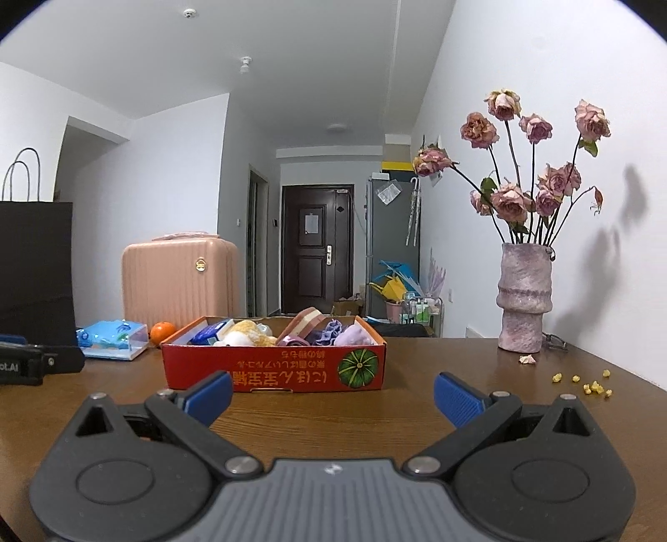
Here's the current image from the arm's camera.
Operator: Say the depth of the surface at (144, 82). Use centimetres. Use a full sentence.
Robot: The distance from the camera to the surface at (144, 82) is 204.8 cm.
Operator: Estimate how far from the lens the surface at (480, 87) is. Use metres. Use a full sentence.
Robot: The surface at (480, 87) has a depth from the camera of 1.145 m.
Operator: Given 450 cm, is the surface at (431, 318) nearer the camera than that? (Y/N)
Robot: Y
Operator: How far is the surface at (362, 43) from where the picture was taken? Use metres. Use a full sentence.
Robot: Relative to the camera, the surface at (362, 43) sits at a depth of 1.863 m.
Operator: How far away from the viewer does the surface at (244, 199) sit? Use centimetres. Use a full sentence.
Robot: The surface at (244, 199) appears at a camera distance of 344.9 cm.
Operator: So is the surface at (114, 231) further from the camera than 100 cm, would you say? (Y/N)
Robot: Y
